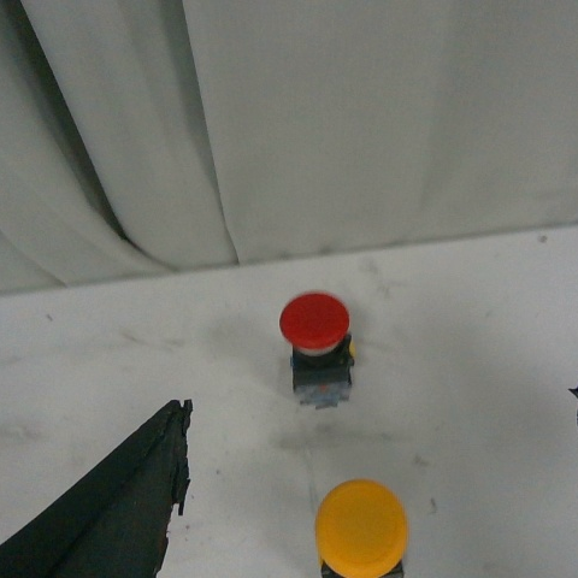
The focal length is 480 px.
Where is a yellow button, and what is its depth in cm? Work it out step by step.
Position in the image: (361, 524)
Endpoints: (316, 528), (407, 528)
Size in pixels = 407 − 316 = 91 px
Physical size ≈ 3.7 cm
Distance = focal length × physical size / size in pixels = 480 × 3.7 / 91 = 19.5 cm
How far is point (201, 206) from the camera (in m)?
0.32
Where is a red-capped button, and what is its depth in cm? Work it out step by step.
Position in the image: (316, 319)
Endpoints: (292, 344), (337, 299)
Size in pixels = √((337 − 292)² + (344 − 299)²) = 64 px
Physical size ≈ 3.7 cm
Distance = focal length × physical size / size in pixels = 480 × 3.7 / 64 = 27.8 cm
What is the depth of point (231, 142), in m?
0.27
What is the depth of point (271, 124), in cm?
26.7
